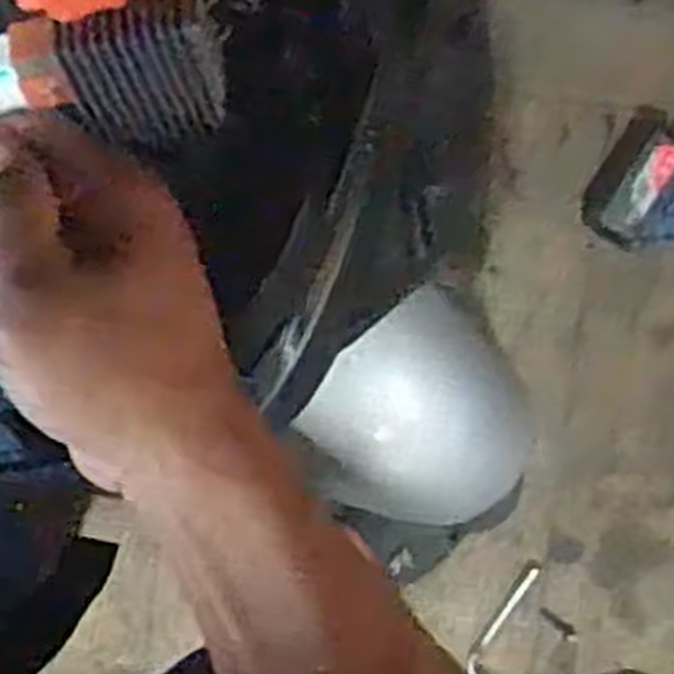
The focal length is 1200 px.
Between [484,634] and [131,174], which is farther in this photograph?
[484,634]

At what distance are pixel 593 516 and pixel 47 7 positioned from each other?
91.5 centimetres

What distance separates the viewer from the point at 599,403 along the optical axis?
1.120m

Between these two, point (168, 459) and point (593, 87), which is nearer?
point (168, 459)

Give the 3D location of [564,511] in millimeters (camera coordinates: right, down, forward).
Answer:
(219, 169, 1139)

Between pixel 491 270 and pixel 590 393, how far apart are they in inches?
5.88

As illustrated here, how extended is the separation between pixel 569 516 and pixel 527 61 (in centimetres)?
43.0

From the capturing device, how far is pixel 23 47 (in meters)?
0.352

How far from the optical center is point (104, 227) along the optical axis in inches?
13.41

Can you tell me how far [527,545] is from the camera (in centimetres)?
114.3

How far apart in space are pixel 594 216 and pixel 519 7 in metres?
0.202

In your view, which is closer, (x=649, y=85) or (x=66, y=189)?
(x=66, y=189)

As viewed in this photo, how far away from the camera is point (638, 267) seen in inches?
43.20

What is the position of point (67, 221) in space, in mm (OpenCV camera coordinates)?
(-74, -32, 336)

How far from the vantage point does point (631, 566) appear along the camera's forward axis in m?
1.139

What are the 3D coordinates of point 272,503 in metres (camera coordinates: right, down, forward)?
(-0.018, 0.046, 0.326)

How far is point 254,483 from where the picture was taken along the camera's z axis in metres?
0.325

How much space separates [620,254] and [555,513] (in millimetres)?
254

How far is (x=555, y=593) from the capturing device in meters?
1.145

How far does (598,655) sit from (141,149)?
915 mm

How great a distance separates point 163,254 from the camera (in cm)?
34.4
